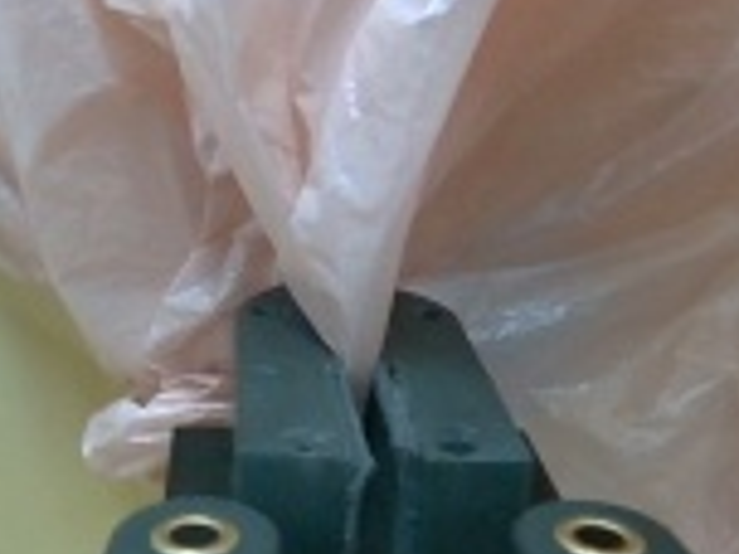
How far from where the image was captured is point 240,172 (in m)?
0.10

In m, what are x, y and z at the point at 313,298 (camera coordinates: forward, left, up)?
(0.102, 0.006, -0.002)

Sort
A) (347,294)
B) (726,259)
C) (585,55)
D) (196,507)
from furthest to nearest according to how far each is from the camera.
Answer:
(726,259)
(585,55)
(347,294)
(196,507)

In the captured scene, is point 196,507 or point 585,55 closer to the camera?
point 196,507

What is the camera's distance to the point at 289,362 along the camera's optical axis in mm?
98

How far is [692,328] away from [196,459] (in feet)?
0.27

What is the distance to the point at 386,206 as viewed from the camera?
9.6cm

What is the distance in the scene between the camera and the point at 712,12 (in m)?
0.12

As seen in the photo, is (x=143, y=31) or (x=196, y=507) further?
(x=143, y=31)

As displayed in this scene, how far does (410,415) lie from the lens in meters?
0.09

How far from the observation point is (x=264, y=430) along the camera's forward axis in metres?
0.08

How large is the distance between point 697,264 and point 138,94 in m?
0.07

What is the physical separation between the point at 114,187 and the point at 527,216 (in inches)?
2.01

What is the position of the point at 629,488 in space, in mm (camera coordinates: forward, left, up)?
(154, -36, -30)

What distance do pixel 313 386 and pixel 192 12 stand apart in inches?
1.39

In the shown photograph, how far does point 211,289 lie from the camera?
125 mm

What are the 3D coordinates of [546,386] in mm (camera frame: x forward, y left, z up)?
(146, -23, -15)

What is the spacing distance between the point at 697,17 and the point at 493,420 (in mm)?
58

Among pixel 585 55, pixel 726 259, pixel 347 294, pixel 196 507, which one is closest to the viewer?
pixel 196 507

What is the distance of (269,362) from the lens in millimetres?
97

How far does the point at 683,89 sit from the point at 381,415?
0.06 metres

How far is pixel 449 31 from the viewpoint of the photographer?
0.09 meters
